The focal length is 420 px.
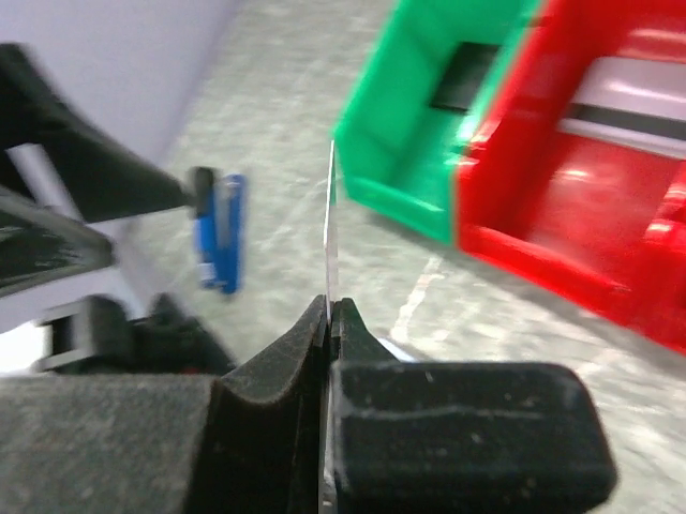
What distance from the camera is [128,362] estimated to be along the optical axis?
0.42 metres

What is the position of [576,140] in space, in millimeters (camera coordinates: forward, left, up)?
(298, -161, 81)

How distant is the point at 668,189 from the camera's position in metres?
0.26

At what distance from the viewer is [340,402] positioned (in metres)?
0.03

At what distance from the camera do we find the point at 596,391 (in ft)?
0.86

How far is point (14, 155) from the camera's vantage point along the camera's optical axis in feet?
0.74

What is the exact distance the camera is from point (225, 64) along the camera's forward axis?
622 mm

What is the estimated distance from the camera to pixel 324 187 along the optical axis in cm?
44.4

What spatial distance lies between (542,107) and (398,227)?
14.8 cm

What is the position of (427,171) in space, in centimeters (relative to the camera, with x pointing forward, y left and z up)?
(37.2, -6.7, 7.2)

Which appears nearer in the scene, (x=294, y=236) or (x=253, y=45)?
(x=294, y=236)

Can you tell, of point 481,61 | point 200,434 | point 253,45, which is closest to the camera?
point 200,434

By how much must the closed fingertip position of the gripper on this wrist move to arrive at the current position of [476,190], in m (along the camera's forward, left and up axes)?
(0.126, -0.085, 0.059)

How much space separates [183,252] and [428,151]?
14.61 inches

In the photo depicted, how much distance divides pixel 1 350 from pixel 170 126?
413 mm

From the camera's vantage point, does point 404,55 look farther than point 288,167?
No

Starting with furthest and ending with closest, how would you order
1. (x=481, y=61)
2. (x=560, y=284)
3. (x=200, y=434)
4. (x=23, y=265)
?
(x=481, y=61) > (x=560, y=284) > (x=23, y=265) > (x=200, y=434)

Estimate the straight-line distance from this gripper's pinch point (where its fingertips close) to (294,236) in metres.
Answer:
0.31

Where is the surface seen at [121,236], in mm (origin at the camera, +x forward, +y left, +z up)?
(695, 381, 30)

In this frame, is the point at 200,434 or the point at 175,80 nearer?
the point at 200,434

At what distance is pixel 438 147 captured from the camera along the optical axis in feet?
1.21

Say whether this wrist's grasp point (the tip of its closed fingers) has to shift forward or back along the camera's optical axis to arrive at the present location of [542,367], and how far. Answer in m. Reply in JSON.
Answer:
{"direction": "back", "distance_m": 0.114}

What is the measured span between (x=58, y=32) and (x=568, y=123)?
0.61 m

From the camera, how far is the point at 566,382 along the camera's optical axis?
3.4cm

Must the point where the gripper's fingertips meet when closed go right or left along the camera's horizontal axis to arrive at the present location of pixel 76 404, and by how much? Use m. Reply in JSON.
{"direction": "left", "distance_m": 0.018}

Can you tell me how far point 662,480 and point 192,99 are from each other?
709mm

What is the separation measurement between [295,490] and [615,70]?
0.34 meters
